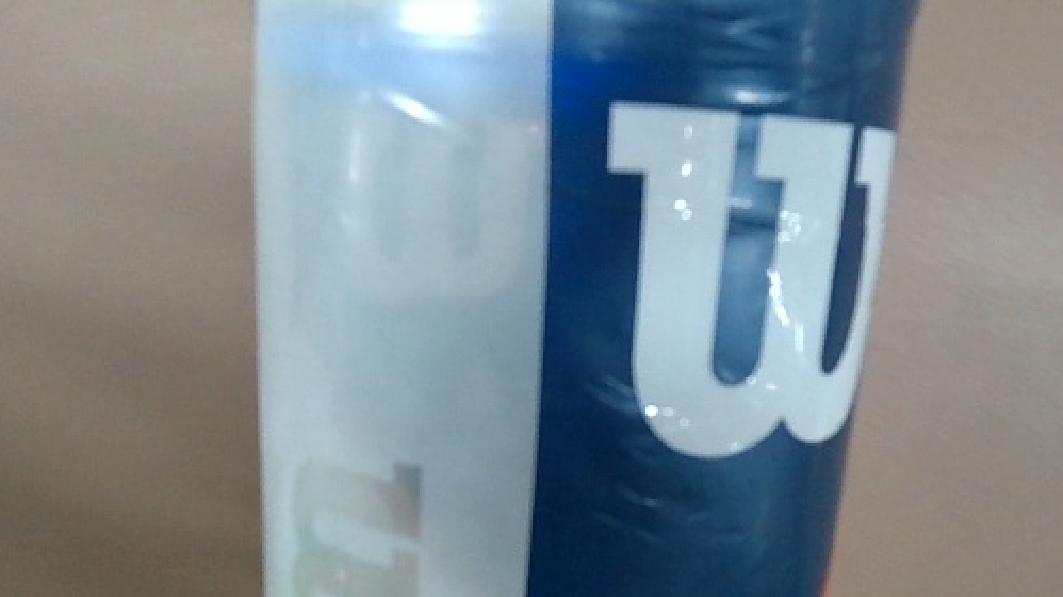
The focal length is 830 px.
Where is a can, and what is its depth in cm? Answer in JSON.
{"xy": [578, 84], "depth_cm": 7.5}
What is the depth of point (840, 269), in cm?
8.6
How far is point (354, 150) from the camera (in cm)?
8.0
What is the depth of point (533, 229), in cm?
7.8
